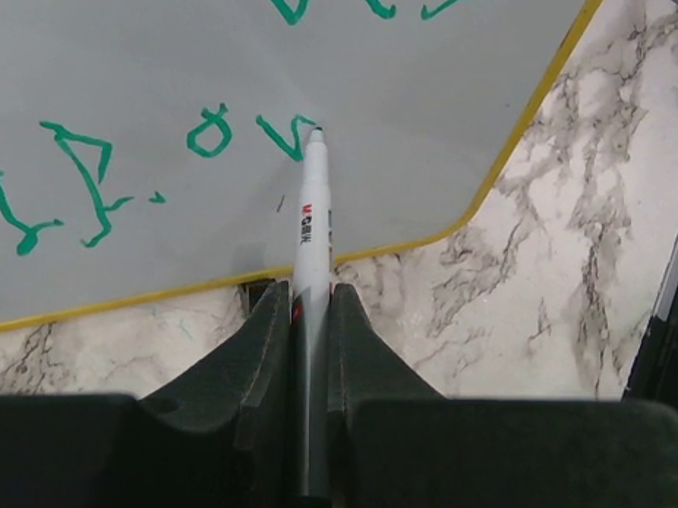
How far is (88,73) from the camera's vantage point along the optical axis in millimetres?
152

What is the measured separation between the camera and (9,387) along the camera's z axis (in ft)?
0.827

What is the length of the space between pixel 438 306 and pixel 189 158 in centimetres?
17.0

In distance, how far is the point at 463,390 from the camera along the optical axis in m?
0.305

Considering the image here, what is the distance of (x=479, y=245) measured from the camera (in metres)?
0.330

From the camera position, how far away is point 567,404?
1.41 inches

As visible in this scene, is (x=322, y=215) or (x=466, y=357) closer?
(x=322, y=215)

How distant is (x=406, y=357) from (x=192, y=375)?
0.728 ft

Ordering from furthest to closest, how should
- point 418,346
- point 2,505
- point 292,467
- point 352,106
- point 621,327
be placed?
point 621,327, point 418,346, point 352,106, point 292,467, point 2,505

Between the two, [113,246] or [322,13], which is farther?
[113,246]

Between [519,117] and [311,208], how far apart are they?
114 millimetres

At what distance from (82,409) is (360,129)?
0.185 m

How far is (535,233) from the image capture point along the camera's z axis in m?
0.341

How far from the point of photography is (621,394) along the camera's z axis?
32.8cm

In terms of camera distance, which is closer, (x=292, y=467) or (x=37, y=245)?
(x=292, y=467)

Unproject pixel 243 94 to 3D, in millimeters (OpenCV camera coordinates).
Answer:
(-30, -50, 177)

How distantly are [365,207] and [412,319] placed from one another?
8.2 centimetres

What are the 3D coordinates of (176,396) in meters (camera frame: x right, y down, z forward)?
(-0.022, 0.019, 0.079)

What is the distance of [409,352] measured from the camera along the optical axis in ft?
0.992

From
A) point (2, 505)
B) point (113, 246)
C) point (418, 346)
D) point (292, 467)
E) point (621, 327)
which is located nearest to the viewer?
point (2, 505)

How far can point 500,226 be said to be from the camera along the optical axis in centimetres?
33.6

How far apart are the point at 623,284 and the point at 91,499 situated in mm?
366

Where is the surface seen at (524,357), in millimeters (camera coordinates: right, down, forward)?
(103, 57, 318)
